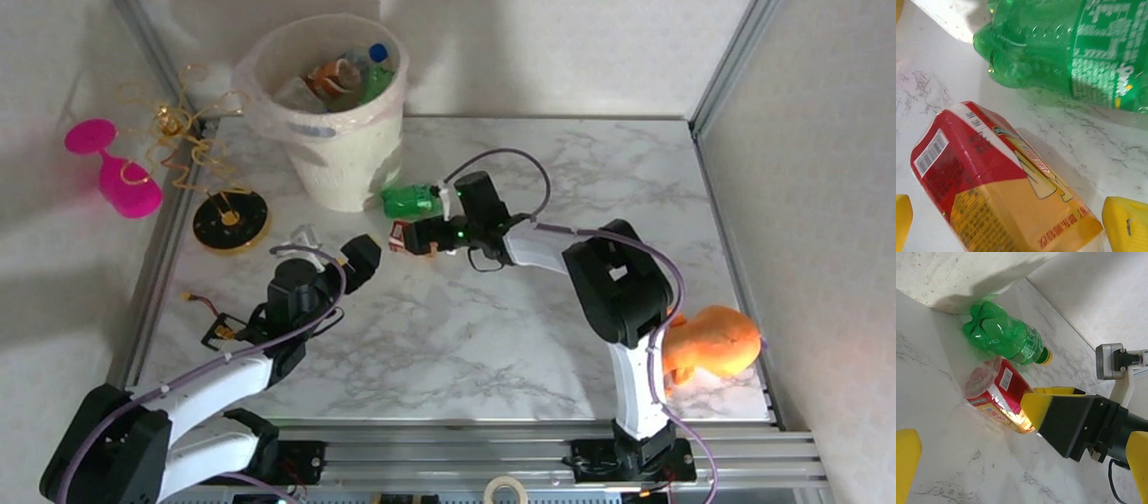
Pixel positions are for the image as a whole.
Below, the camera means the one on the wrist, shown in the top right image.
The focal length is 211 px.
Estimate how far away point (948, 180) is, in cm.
9.7
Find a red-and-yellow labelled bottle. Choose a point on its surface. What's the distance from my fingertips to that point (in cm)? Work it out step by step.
Where the fingertips would meet: at (1007, 206), depth ≈ 9.3 cm
Red-and-yellow labelled bottle: at (990, 193), depth ≈ 8.4 cm
Ahead = object depth - fingertip depth = 8.4 - 9.3 = -0.9 cm
Right of the fingertips ≈ -0.7 cm
Down from the fingertips ≈ -0.9 cm
Total distance = √(ahead² + right² + down²) = √((-0.9)² + (-0.7)² + (-0.9)²) = 1.5 cm
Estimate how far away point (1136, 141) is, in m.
0.120
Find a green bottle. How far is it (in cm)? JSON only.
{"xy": [1091, 49], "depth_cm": 9.1}
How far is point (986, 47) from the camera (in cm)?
12.7
